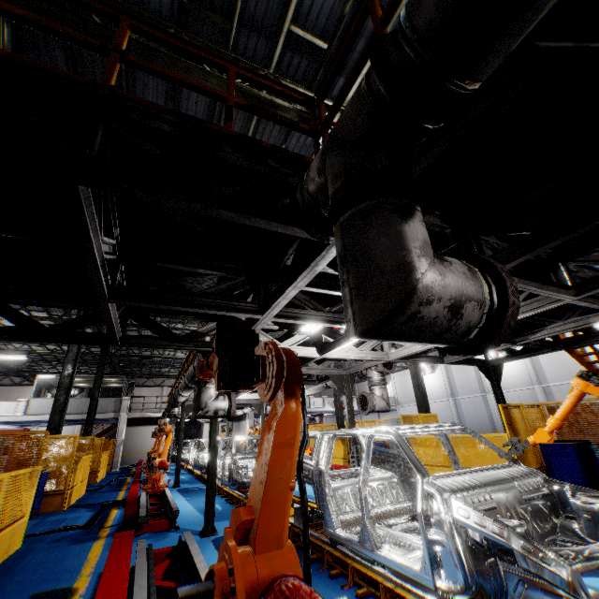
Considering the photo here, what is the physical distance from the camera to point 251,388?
208 cm

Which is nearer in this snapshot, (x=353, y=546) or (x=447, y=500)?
(x=447, y=500)

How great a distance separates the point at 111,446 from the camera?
23312mm

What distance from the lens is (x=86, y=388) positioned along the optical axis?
3369cm

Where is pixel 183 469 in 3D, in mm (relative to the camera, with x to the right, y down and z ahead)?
(-8032, 11805, 20812)

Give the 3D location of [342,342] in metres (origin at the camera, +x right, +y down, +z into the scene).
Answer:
(0.87, 0.87, 6.12)

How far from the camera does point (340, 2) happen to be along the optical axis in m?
5.63

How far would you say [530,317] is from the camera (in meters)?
6.68

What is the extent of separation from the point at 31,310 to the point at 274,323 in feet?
59.8

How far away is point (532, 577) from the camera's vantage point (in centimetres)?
239

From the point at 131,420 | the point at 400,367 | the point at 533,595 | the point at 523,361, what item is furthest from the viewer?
the point at 400,367

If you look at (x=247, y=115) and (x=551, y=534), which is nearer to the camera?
(x=551, y=534)

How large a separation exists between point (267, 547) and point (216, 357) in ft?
3.72

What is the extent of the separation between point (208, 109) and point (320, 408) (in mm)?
30029

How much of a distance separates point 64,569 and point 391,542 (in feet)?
17.6

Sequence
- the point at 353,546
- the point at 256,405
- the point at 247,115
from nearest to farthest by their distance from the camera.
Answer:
the point at 353,546 → the point at 247,115 → the point at 256,405

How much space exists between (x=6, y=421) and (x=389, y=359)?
92.4ft

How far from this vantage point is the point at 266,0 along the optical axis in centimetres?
555

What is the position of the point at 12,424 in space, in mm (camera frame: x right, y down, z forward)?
(-23122, 10071, 24141)

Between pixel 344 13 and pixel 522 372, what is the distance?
1099 inches

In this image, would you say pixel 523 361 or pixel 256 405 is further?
pixel 523 361

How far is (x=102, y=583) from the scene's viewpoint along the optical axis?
2934 mm

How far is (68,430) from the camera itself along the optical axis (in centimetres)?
3178
